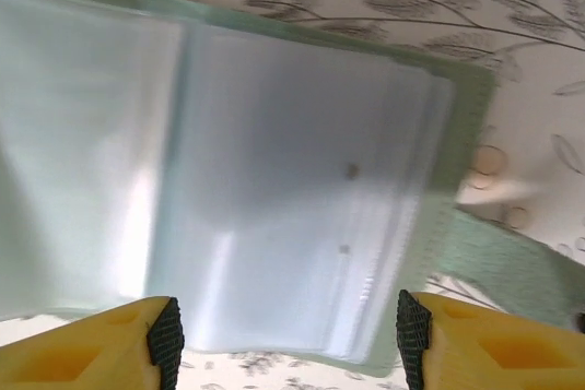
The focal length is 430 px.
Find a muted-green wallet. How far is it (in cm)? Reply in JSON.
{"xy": [136, 143], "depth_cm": 13.0}
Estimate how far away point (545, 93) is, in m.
0.12
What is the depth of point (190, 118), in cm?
12.8
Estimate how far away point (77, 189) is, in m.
0.13
